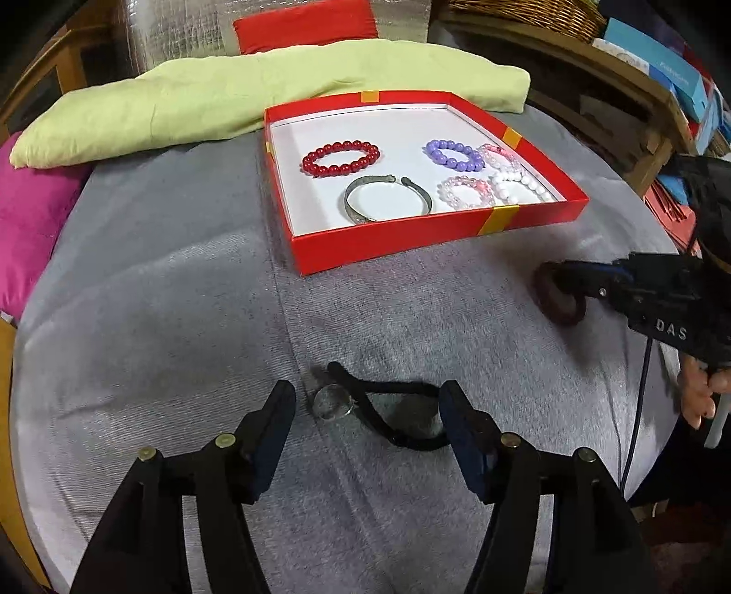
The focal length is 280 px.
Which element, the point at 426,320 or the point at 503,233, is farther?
the point at 503,233

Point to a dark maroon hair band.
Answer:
(564, 306)

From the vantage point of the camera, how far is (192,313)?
0.495 feet

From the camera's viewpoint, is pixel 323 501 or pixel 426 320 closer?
pixel 323 501

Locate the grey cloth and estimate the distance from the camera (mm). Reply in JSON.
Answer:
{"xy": [183, 320], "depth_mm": 148}

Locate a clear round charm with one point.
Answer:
(332, 402)

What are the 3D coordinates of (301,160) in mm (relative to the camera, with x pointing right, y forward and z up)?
(-59, 229, 142)

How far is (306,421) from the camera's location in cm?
12.3

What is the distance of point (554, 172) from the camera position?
0.699ft

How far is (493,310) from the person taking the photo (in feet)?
0.506

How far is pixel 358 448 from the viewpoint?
11.8cm

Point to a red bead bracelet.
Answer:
(341,158)

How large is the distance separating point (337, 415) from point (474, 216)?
141 millimetres

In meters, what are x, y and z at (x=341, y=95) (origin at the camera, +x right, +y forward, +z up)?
(-0.030, 0.279, 0.280)

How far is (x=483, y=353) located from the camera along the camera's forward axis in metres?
0.141

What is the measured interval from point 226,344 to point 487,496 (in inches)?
5.58

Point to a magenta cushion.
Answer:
(32, 220)

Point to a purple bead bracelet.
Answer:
(455, 154)

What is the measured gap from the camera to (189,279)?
0.164 m

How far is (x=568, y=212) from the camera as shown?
0.629 ft

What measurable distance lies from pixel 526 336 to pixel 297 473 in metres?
0.144

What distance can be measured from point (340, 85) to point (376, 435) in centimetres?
40.9

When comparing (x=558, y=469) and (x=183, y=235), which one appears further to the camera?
(x=183, y=235)
